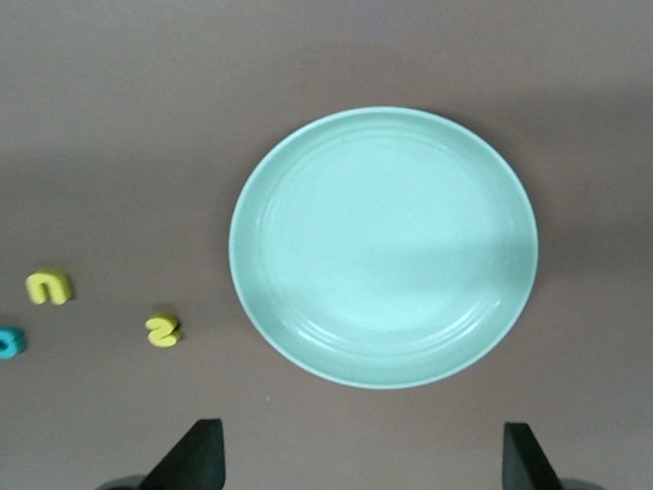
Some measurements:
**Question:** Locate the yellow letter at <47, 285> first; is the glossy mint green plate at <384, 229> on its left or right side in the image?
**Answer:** Right.

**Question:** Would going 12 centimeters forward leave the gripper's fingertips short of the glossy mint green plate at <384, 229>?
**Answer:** Yes.

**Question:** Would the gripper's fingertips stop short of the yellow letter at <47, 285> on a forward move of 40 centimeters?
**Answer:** No.

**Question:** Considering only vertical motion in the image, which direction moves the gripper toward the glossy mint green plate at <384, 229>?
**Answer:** Up.

